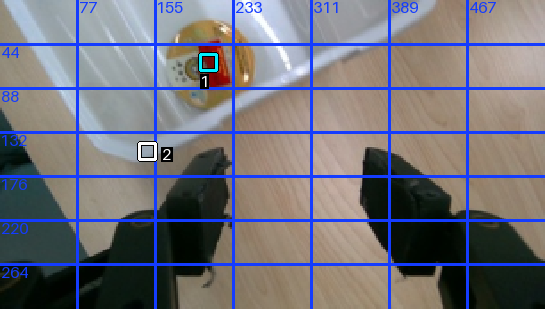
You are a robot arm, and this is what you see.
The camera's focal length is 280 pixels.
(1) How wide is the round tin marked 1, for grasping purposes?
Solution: 6.9 centimetres.
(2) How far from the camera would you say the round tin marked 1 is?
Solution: 21.9 centimetres.
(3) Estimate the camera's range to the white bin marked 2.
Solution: 24.2 centimetres.
